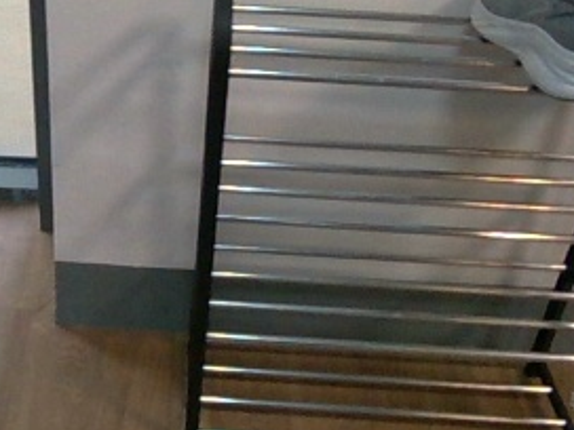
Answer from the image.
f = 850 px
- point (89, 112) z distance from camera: 97.0 cm
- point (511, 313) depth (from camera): 113.3 cm
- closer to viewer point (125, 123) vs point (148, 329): point (125, 123)
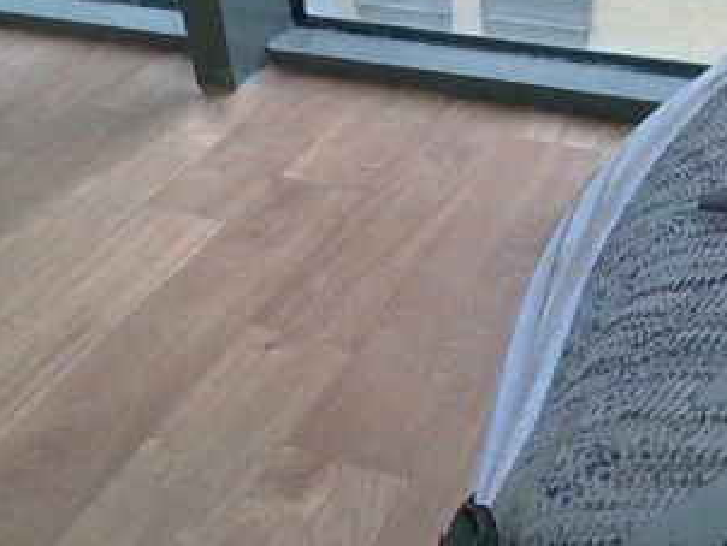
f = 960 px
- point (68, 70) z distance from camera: 158.0 cm
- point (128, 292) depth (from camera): 103.6 cm
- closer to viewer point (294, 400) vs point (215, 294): point (294, 400)
